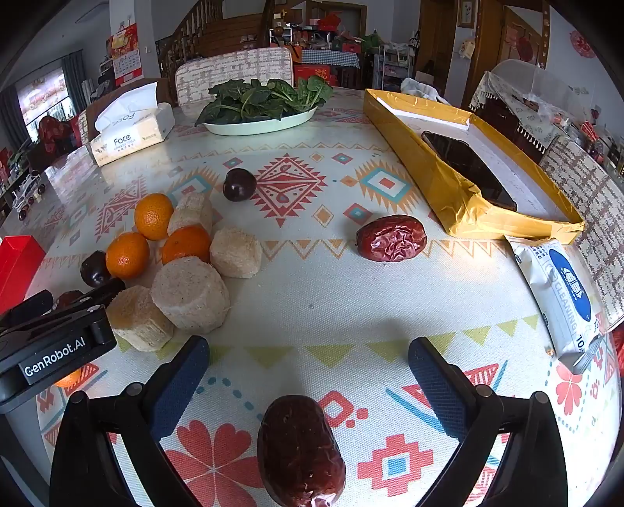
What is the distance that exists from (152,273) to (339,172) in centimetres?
18.0

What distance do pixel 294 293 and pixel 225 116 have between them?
0.270m

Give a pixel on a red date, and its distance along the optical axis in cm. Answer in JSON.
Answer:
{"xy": [300, 449], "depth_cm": 6.5}

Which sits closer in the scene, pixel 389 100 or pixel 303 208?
pixel 303 208

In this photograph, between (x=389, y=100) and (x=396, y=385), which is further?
(x=389, y=100)

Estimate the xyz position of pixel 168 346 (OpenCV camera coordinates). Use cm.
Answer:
(-7.8, 4.3, 11.3)

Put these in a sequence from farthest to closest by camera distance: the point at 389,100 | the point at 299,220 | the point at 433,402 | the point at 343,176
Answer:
the point at 389,100
the point at 343,176
the point at 299,220
the point at 433,402

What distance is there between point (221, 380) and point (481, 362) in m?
0.143

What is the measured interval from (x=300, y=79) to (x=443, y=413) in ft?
1.189

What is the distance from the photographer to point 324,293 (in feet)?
0.440

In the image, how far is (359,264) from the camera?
146 millimetres

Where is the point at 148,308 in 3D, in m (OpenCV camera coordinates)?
(-0.082, 0.020, 0.102)

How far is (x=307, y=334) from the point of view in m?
0.120

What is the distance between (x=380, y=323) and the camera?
0.402 feet

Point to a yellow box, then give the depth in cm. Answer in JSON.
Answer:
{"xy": [460, 183], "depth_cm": 13.6}

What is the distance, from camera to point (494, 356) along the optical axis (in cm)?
10.5

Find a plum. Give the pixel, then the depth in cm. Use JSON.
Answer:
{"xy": [239, 184], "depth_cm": 16.8}

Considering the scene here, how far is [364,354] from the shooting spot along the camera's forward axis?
113 mm

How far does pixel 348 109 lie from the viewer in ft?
1.135

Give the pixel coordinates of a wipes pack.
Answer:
[562, 296]

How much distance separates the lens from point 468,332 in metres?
0.116
